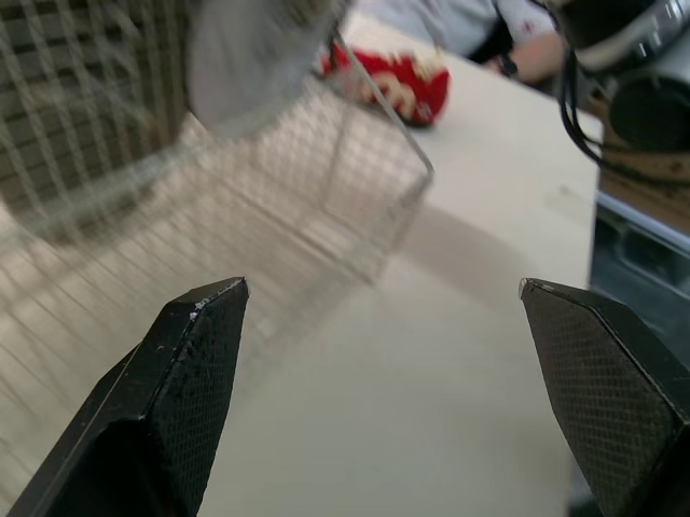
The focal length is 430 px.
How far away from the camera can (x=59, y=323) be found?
24.5 cm

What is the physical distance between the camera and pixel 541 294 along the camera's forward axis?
9.2 centimetres

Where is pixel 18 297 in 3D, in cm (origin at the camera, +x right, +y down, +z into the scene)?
(-19.3, 2.4, 24.7)

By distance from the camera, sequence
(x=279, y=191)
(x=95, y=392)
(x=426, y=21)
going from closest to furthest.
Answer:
1. (x=95, y=392)
2. (x=279, y=191)
3. (x=426, y=21)

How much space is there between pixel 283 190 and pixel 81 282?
167mm

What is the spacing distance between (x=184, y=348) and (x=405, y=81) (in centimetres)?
45.8

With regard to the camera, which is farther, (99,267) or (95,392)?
(99,267)

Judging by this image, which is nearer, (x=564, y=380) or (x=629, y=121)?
(x=564, y=380)

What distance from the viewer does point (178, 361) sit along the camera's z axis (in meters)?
0.06

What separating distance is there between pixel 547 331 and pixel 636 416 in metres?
0.03

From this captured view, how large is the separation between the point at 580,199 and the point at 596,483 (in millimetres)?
477

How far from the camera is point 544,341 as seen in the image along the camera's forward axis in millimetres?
92

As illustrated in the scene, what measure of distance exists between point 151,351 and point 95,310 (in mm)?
227

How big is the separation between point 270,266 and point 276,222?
4.6cm

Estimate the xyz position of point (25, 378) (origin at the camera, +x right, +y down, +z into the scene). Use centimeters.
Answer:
(-17.0, 6.4, 22.3)

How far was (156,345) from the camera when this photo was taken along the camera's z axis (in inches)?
2.62

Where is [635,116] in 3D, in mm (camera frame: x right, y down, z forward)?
(190, -93, 277)

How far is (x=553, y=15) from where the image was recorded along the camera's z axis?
280mm

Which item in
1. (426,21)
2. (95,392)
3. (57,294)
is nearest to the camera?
(95,392)

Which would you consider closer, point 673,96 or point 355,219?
point 673,96

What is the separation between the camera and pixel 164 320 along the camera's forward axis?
0.07 metres

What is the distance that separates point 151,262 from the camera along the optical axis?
0.939 feet

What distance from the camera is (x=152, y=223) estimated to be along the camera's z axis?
12.05 inches
